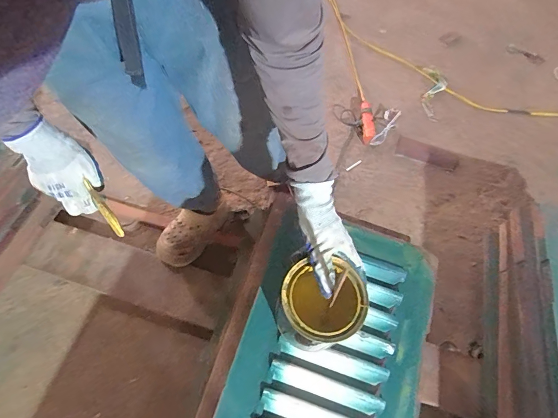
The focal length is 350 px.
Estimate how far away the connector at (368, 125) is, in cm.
124.1
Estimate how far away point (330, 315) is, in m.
0.452
